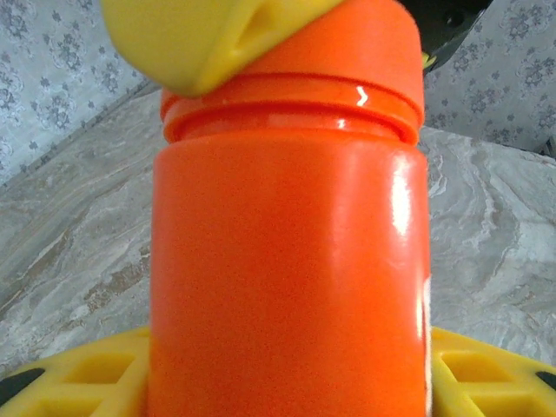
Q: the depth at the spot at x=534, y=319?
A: Around 355mm.
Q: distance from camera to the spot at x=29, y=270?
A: Around 353mm.
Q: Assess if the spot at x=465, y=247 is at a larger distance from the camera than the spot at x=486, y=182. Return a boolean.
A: False
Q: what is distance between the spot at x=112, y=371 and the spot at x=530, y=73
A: Around 703mm.
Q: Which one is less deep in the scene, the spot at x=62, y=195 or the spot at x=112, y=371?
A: The spot at x=112, y=371.
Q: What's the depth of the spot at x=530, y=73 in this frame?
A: Around 552mm.
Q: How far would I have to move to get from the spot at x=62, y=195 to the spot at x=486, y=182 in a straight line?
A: Around 586mm.
